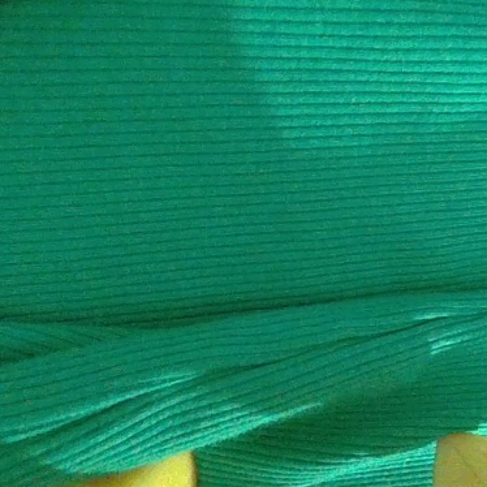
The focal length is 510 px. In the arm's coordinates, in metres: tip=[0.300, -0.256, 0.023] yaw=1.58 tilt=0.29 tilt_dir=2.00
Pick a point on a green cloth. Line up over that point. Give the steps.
Green cloth: pixel (296, 218)
Where the gripper would land: (309, 459)
Offset right in the picture ≈ -0.001 m
Offset up in the picture ≈ 0.044 m
Picture right, in the arm's axes = (cos(yaw), sin(yaw)) = (cos(1.58), sin(1.58)) = (-0.009, 1.000)
Picture up, in the arm's axes = (-sin(yaw), cos(yaw)) = (-1.000, -0.009)
Move = offset right × picture right + offset up × picture up = -0.001 × (-0.009, 1.000) + 0.044 × (-1.000, -0.009) = (-0.044, -0.001) m
Target = tip + move = (0.300, -0.256) + (-0.044, -0.001) = (0.256, -0.257) m
Length of the move = √((-0.044)² + (-0.001)²) = 0.044 m
Lined up to begin with (within 0.02 m)? 0.044 ≥ 0.02, so no
